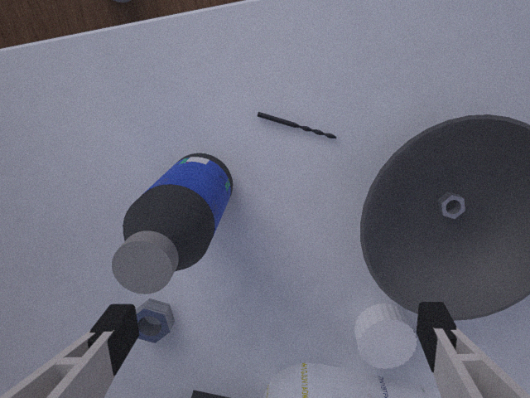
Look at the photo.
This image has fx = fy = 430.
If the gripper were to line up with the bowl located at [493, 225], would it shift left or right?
For alignment with the bowl, the direction of travel is right.
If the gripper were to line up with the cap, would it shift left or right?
For alignment with the cap, the direction of travel is right.
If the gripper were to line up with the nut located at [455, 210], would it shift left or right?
For alignment with the nut located at [455, 210], the direction of travel is right.
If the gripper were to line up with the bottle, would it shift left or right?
For alignment with the bottle, the direction of travel is left.
